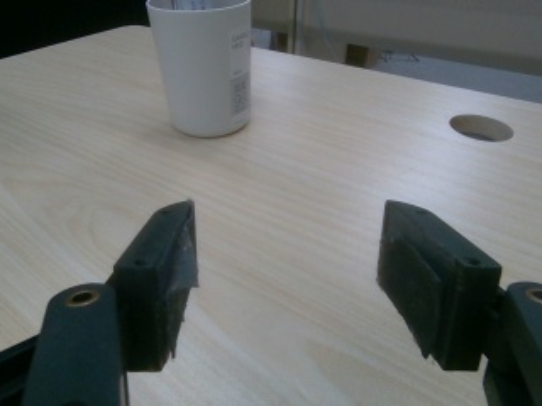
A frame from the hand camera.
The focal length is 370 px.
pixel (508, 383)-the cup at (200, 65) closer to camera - Pixel (508, 383).
